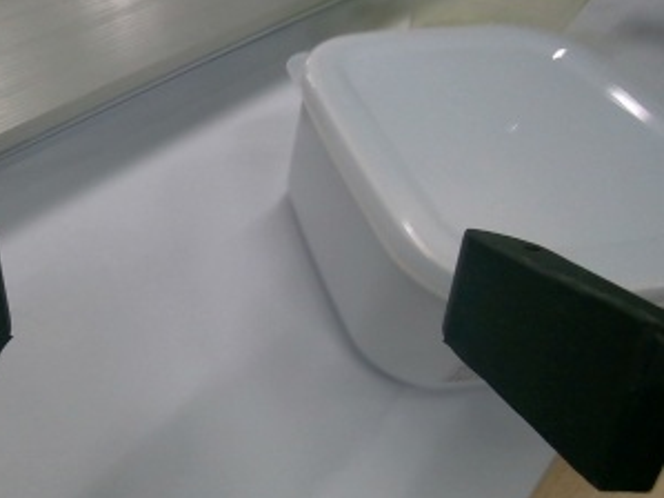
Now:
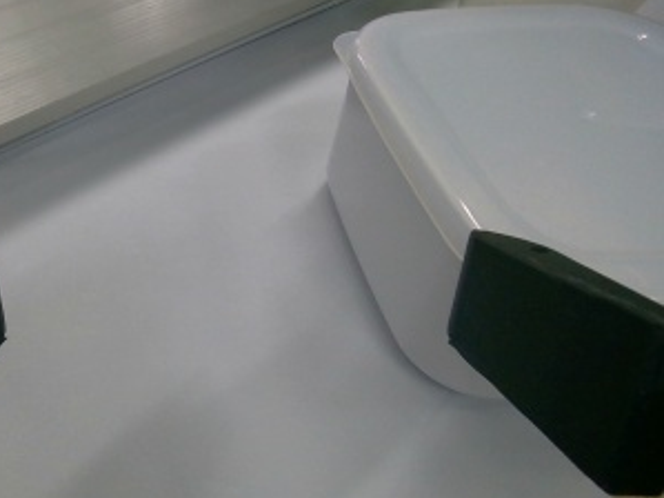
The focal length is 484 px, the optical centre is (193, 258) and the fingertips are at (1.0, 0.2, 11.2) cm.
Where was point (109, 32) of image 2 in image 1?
[80, 51]
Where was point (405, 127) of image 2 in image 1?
[349, 144]
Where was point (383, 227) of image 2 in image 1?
[337, 236]
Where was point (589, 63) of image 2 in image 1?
[514, 79]
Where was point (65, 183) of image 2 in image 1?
[40, 199]
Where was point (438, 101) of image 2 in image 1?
[381, 118]
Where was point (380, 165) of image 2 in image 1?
[332, 178]
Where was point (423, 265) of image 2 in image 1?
[374, 273]
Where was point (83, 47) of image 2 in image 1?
[55, 67]
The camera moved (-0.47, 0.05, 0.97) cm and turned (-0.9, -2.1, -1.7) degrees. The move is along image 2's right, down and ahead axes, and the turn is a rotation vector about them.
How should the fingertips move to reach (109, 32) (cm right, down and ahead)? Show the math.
In image 1: (80, 51)
Lens distortion: small, but there's too little parallax to triangulate reliably
Depth by eye ~ 25.7 cm
Right of the camera = (x - centre x) * depth / focal length = (109 - 193) * 25.7 / 484 = -4.5 cm
Down from the camera = (y - centre y) * depth / focal length = (32 - 258) * 25.7 / 484 = -12.0 cm
Offset = (right, down, depth) - fingertips = (-4.5, -12.0, 25.7) - (1.0, 0.2, 11.2) = (-5.5, -12.2, 14.5) cm
Between the fingers? no
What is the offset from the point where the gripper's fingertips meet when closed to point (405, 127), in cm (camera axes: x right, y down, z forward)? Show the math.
In image 1: (349, 144)
Lens distortion: small
Corrected for the turn = (349, 144) rotated by (0.9, 2.1, 1.7) degrees = (373, 139)
Shift in x = 373 - 405 = -32 px
Pixels from centre = 373 - 193 = 180 px
Depth = (focal length * move right - pixels from centre * move ahead) / shift = (484 * (-0.47) - 180 * 0.97) / (-32) = (-227.48 - 174.6) / (-32) = -402.08 / (-32) = 12.6 cm
Right of the camera = (x - centre x) * depth / focal length = (405 - 193) * 12.6 / 484 = 5.5 cm
Down from the camera = (y - centre y) * depth / focal length = (127 - 258) * 12.6 / 484 = -3.4 cm
Offset = (right, down, depth) - fingertips = (5.5, -3.4, 12.6) - (1.0, 0.2, 11.2) = (4.5, -3.6, 1.4) cm
Between the fingers? no
